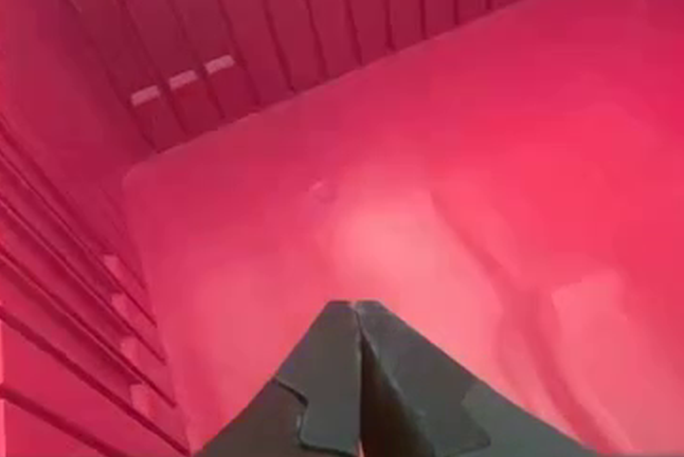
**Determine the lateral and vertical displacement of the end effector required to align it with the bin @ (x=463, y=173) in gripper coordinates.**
right 10.6 cm, down 6.9 cm

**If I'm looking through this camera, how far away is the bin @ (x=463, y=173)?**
46.5 cm

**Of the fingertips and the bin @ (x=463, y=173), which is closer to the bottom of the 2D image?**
the fingertips

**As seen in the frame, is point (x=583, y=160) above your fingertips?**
yes

